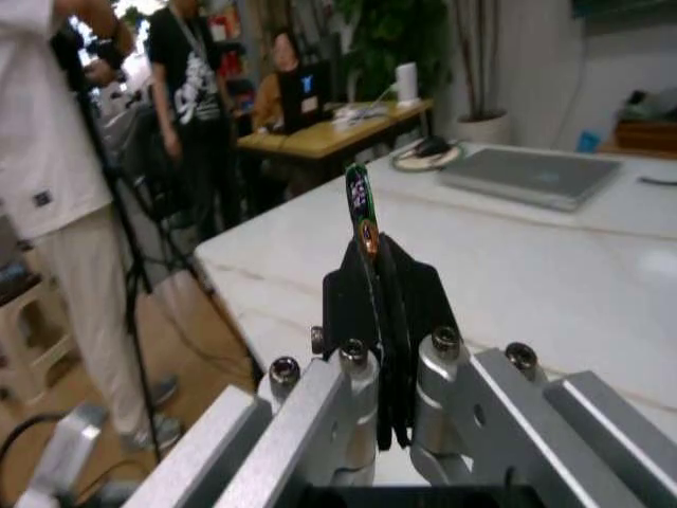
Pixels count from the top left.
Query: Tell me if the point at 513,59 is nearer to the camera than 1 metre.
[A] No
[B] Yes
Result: A
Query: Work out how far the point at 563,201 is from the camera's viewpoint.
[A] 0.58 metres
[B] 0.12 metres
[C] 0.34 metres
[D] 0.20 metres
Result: A
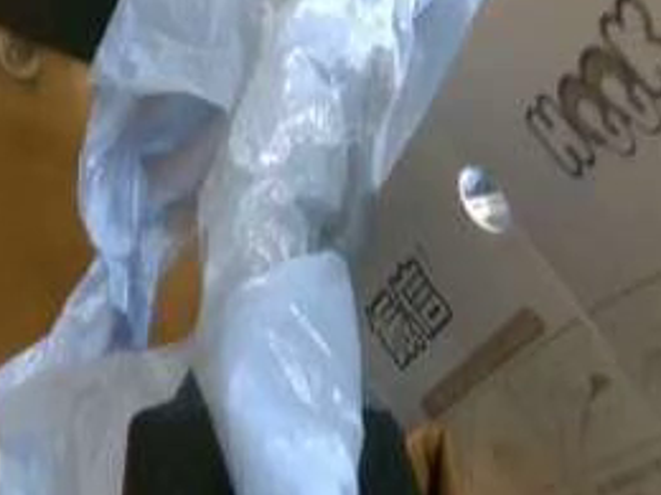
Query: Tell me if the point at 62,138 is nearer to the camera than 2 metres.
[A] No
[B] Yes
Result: B
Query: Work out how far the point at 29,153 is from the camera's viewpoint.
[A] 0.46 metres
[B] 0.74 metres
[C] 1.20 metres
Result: C
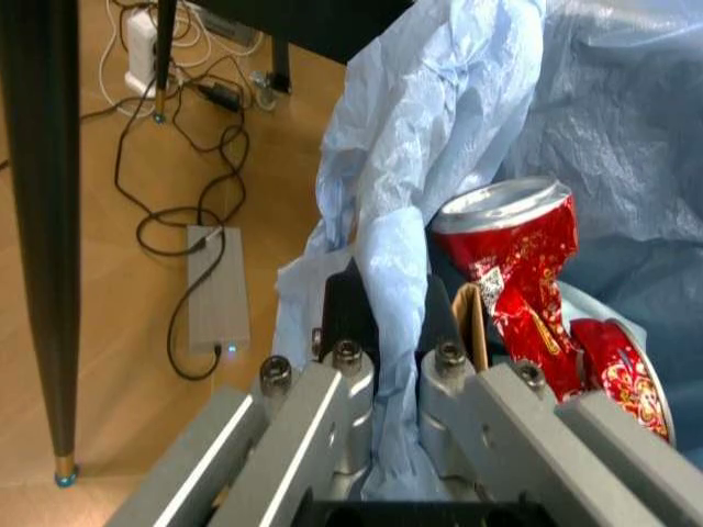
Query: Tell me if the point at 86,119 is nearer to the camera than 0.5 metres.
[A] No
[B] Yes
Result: A
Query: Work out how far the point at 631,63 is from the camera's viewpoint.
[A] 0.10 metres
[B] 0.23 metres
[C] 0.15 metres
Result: C
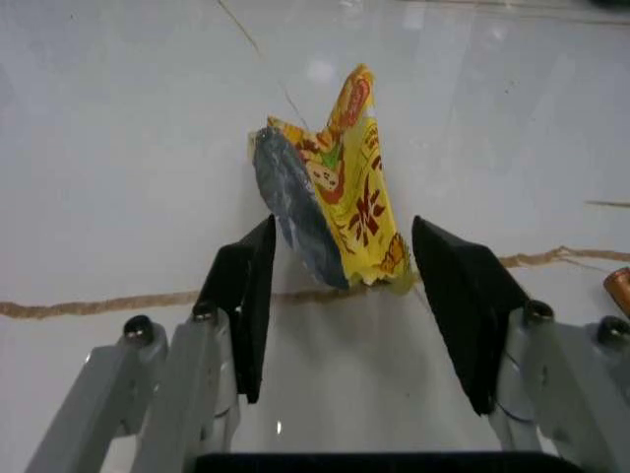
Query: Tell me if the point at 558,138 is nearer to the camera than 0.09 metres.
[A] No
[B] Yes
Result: A
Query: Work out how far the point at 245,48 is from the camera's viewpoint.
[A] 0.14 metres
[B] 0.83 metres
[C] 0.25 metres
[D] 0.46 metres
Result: C
